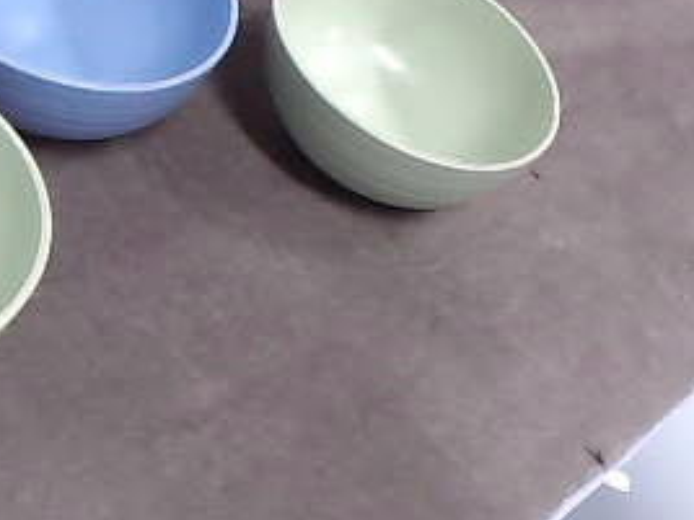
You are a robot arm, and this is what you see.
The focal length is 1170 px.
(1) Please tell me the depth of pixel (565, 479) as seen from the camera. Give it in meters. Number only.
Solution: 0.469
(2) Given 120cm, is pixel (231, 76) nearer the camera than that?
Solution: yes
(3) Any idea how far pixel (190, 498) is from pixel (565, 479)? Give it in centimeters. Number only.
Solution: 16.1
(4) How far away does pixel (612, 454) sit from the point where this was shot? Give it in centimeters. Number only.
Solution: 49.0
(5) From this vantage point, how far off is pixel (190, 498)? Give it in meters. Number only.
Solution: 0.393
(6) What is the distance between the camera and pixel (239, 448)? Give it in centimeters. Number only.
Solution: 41.4
